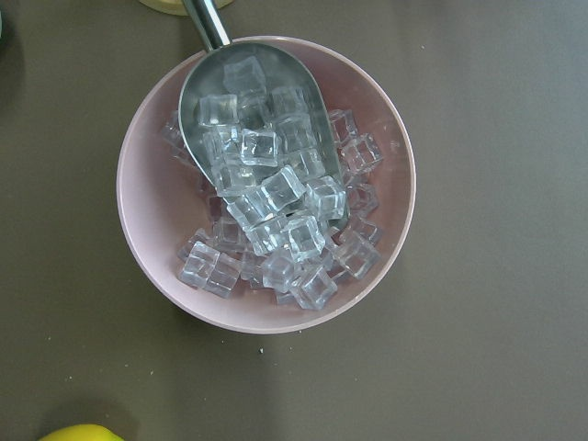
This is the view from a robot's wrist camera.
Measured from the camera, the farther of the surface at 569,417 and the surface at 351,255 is the surface at 569,417.
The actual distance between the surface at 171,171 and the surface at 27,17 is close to 22.9 cm.
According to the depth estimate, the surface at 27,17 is 40.1 cm from the camera.
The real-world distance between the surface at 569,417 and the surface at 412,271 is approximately 17.8 cm.
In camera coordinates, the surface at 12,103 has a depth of 39.5 cm.
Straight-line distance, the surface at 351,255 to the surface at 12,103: 34.6 cm.
